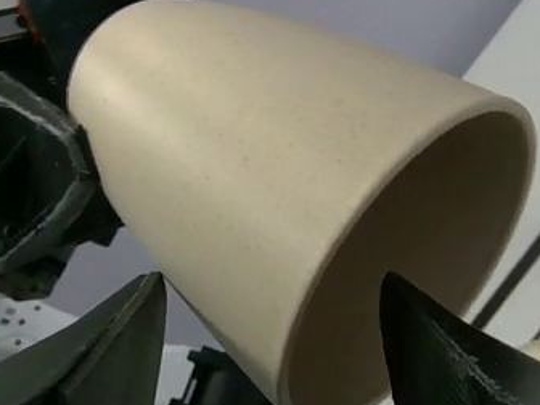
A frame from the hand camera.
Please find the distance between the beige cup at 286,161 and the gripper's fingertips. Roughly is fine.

About 5 cm

